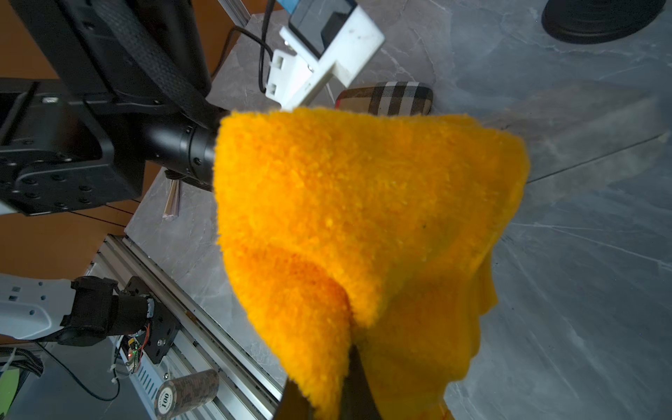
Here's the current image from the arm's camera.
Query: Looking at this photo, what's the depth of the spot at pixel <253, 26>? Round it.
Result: Its depth is about 71 cm.
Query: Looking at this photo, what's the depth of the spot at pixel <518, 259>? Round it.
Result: Its depth is about 26 cm.
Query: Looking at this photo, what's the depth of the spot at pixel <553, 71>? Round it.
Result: Its depth is about 31 cm.
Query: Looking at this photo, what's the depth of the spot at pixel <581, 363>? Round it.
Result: Its depth is about 22 cm.
